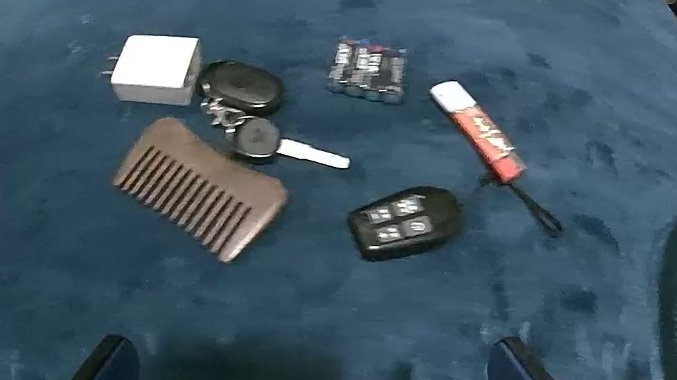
1. narrower than 6 centimetres, the black remote near column 415, row 220?
A: No
B: Yes
B
2. Quick check: width of the comb?
A: 11.4 centimetres
B: 4.4 centimetres
C: 7.1 centimetres
B
3. Guess how far the comb is from the lens.
A: 33.7 centimetres
B: 13.8 centimetres
C: 21.6 centimetres
C
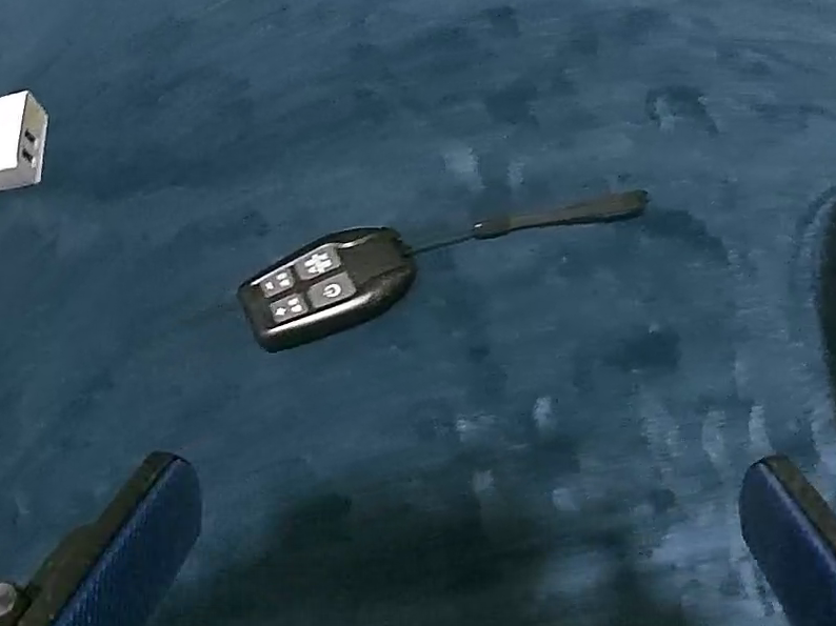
4. narrower than 1.9 centimetres, the key fob?
A: Yes
B: No
B
5. Guess how far the key fob is from the lens.
A: 31.9 centimetres
B: 22.8 centimetres
B
